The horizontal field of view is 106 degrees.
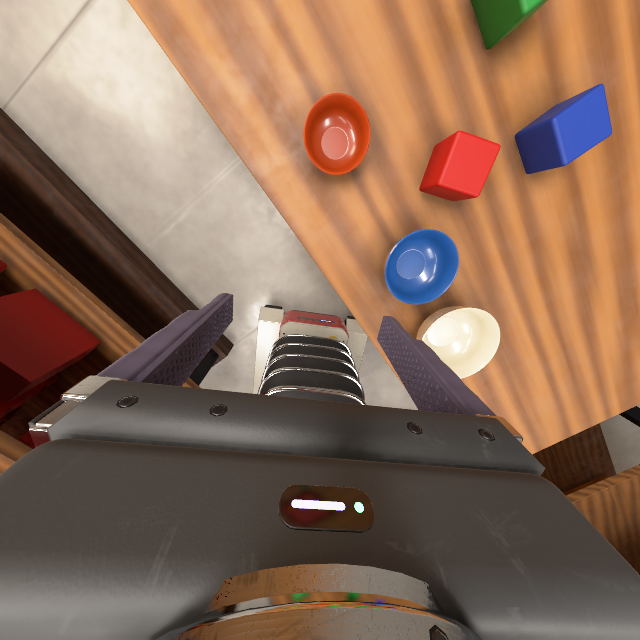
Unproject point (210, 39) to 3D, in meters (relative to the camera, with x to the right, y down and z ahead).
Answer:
(-0.119, -0.305, 0.260)

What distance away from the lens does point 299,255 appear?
110.5 cm

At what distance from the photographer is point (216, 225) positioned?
1.042 metres

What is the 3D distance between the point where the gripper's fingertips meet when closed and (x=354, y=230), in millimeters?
191

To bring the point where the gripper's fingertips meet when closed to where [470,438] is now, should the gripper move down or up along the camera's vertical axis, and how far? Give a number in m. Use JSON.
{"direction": "down", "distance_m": 0.038}

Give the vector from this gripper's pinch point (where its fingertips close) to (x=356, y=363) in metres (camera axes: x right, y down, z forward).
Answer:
(0.186, 0.212, 0.947)

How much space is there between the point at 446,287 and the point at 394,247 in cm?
9.6

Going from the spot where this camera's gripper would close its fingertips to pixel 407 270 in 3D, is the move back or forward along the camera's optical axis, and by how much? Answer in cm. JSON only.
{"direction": "forward", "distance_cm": 14.9}

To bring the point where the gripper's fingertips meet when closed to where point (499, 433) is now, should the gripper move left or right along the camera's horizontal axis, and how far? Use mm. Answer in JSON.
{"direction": "right", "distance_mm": 68}

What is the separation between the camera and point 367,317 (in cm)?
39.0

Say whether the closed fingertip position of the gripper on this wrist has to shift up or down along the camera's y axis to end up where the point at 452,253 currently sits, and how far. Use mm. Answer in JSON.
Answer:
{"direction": "up", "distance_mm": 87}

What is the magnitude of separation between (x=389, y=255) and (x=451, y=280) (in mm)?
96

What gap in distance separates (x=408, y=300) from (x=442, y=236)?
0.092 meters

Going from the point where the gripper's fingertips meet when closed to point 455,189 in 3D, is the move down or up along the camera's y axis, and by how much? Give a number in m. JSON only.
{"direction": "up", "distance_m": 0.149}

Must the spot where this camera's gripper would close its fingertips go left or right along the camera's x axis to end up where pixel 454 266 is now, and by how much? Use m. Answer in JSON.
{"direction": "right", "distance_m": 0.192}

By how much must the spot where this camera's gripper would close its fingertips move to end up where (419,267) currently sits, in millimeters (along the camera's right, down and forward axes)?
(158, -76, 148)

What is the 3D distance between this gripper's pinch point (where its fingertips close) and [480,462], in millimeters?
158

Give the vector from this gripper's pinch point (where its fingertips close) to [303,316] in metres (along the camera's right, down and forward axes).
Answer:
(-0.064, -0.014, 0.859)

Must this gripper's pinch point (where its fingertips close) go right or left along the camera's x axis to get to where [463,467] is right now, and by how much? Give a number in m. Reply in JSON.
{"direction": "right", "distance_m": 0.049}

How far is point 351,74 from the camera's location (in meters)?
0.276
